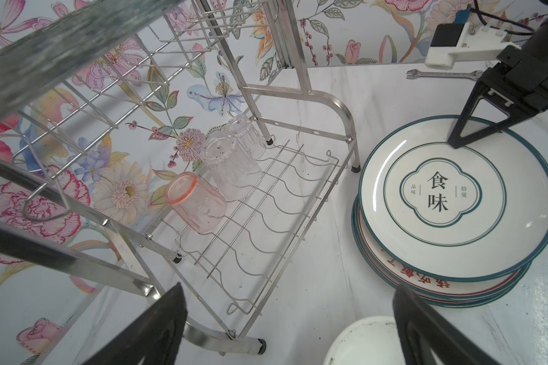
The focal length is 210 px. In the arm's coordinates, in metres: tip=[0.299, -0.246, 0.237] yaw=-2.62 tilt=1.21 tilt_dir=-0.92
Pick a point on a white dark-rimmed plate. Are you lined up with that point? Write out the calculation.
White dark-rimmed plate: at (453, 206)
Where the gripper would land, going straight down: (335, 339)
Offset right in the image: about 0.165 m
Offset up in the image: about 0.128 m
Image right, in the arm's axes = (cos(yaw), sin(yaw)) = (cos(-2.62), sin(-2.62)) = (-0.867, -0.498)
Image up, in the arm's axes = (-sin(yaw), cos(yaw)) = (0.498, -0.867)
Move = offset right * image right + offset up * image up = 0.165 * (-0.867, -0.498) + 0.128 * (0.498, -0.867) = (-0.079, -0.193) m
Goal = tip + move = (0.299, -0.246) + (-0.079, -0.193) = (0.220, -0.439) m
Distance to move = sqrt((-0.079)^2 + (-0.193)^2) = 0.209 m
Lined up (within 0.02 m)? 0.209 >= 0.02, so no
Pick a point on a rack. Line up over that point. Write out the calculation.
Rack: at (247, 251)
Where the gripper would land, going straight down: (335, 339)
Offset right in the image: about -0.148 m
Offset up in the image: about 0.134 m
Image right, in the arm's axes = (cos(yaw), sin(yaw)) = (cos(-2.62), sin(-2.62)) = (-0.867, -0.498)
Image up, in the arm's axes = (-sin(yaw), cos(yaw)) = (0.498, -0.867)
Move = offset right * image right + offset up * image up = -0.148 * (-0.867, -0.498) + 0.134 * (0.498, -0.867) = (0.195, -0.042) m
Goal = tip + move = (0.299, -0.246) + (0.195, -0.042) = (0.494, -0.288) m
Distance to move = sqrt(0.195^2 + (-0.042)^2) = 0.199 m
Lined up before moving (within 0.02 m)? 0.199 >= 0.02, so no
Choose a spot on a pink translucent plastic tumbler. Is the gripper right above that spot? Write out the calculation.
Pink translucent plastic tumbler: at (199, 203)
Where the gripper would land, going straight down: (335, 339)
Offset right in the image: about -0.183 m
Offset up in the image: about 0.167 m
Image right, in the arm's axes = (cos(yaw), sin(yaw)) = (cos(-2.62), sin(-2.62)) = (-0.867, -0.498)
Image up, in the arm's axes = (-sin(yaw), cos(yaw)) = (0.498, -0.867)
Move = offset right * image right + offset up * image up = -0.183 * (-0.867, -0.498) + 0.167 * (0.498, -0.867) = (0.242, -0.054) m
Goal = tip + move = (0.299, -0.246) + (0.242, -0.054) = (0.541, -0.300) m
Distance to move = sqrt(0.242^2 + (-0.054)^2) = 0.248 m
Lined up (within 0.02 m)? 0.248 >= 0.02, so no
